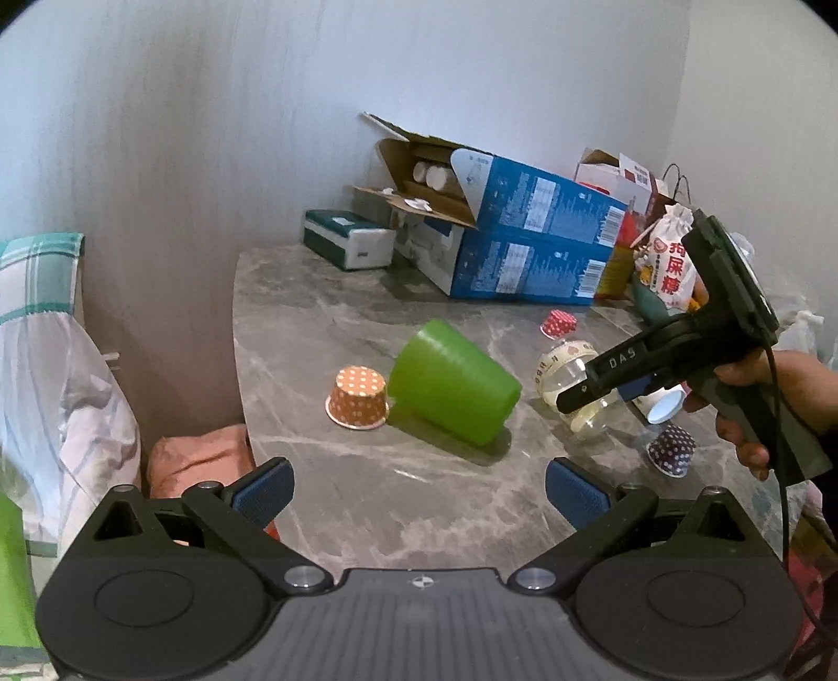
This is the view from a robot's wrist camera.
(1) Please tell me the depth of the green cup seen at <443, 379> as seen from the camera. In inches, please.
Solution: Maybe 10 inches.
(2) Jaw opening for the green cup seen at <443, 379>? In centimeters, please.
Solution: Just about 8 centimeters.
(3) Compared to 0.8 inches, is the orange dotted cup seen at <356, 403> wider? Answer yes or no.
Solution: yes
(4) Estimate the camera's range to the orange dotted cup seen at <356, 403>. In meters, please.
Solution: The camera is 0.27 meters from the orange dotted cup seen at <356, 403>.
